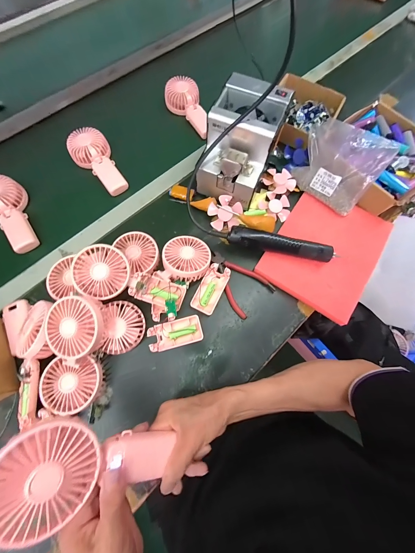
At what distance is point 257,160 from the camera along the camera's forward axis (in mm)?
435

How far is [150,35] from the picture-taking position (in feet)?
3.027

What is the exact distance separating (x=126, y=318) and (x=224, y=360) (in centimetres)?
18.5

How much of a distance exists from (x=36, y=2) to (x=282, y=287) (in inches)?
49.62

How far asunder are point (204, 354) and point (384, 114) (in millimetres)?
665

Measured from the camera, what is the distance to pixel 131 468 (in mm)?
246

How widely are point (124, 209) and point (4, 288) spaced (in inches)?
11.04

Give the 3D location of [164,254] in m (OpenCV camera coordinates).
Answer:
(-0.077, -0.040, 0.411)

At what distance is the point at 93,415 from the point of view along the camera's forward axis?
1.156 ft

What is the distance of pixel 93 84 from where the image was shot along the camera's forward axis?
61.3cm

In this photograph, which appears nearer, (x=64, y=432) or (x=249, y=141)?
(x=64, y=432)

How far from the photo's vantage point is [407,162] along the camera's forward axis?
1.515ft

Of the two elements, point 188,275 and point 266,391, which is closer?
point 266,391

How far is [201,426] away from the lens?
0.278 m

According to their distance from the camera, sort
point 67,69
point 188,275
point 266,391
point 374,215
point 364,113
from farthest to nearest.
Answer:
point 67,69 > point 364,113 > point 374,215 > point 188,275 > point 266,391

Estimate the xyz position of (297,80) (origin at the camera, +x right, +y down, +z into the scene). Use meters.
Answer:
(0.222, -0.484, 0.559)

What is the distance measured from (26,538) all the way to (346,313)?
49.1 cm

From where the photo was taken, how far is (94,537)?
214mm

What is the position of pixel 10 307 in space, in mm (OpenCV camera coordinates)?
(-356, 55, 408)

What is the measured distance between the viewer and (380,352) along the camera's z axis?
554mm

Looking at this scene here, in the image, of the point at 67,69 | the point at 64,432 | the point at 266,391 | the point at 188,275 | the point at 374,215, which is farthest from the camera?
the point at 67,69

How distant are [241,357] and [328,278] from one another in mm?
226

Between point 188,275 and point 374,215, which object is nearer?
point 188,275
